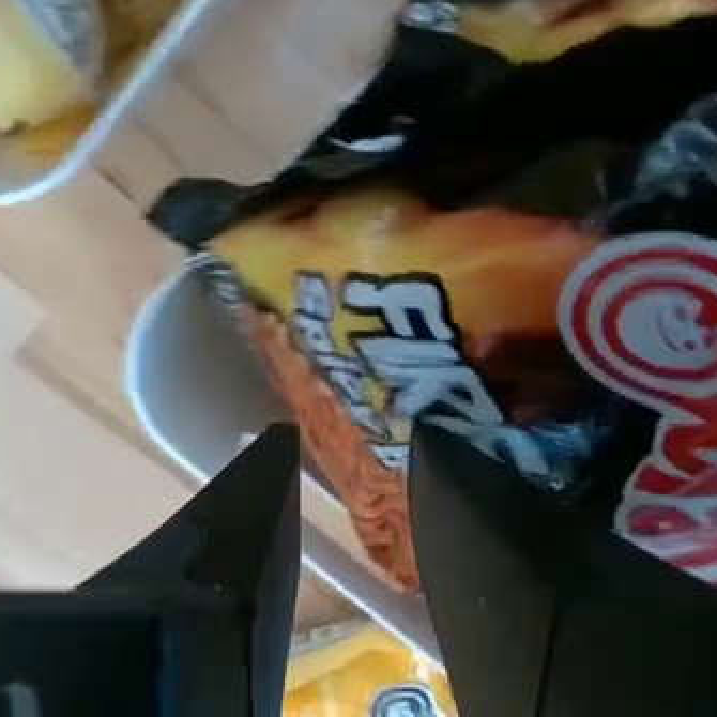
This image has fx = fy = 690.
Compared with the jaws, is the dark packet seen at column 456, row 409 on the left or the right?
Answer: right
